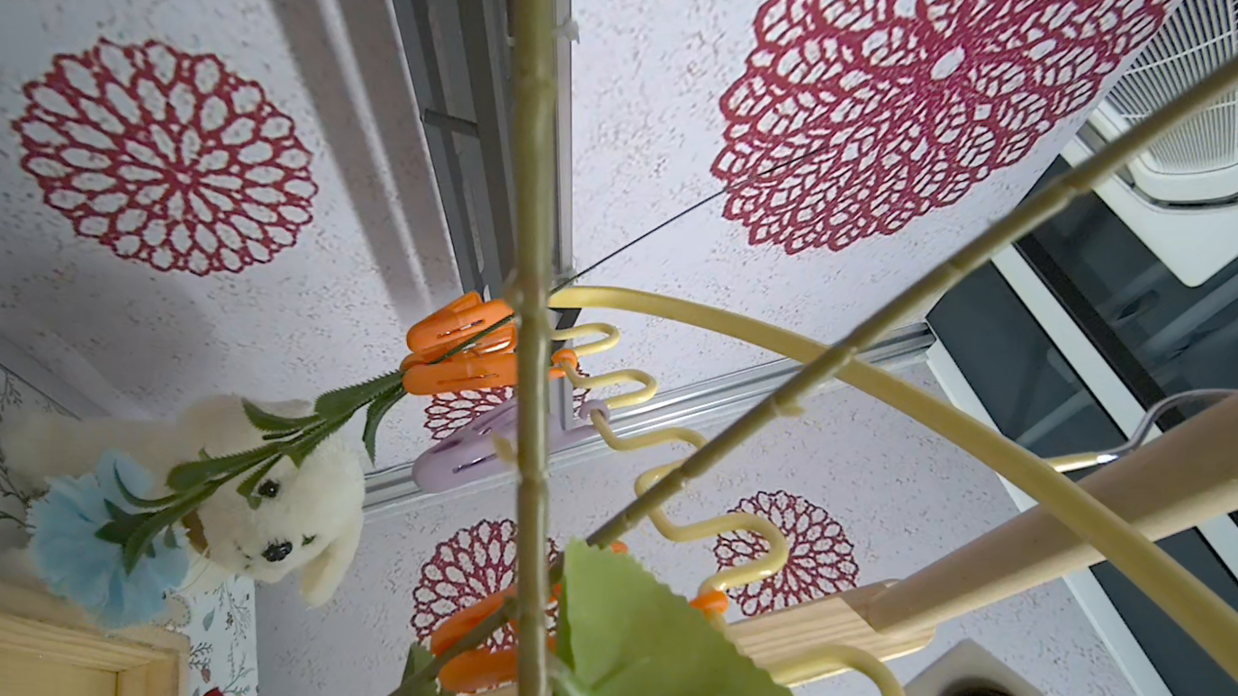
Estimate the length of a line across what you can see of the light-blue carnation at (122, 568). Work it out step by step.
True size ≈ 9.2 cm
Opposite edges: (68, 477), (154, 621)
Size in pixels = √((154 − 68)² + (621 − 477)²) = 168 px
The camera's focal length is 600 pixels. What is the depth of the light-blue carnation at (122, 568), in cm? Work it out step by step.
Depth = focal length × true size ÷ size in pixels = 600 × 9.2 ÷ 168 = 32.9 cm
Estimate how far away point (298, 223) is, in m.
0.463
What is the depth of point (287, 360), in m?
0.584
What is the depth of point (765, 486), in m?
0.797
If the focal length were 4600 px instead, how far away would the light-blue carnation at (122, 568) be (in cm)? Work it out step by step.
Depth = focal length × true size ÷ size in pixels = 4600 × 9.2 ÷ 168 = 251.9 cm
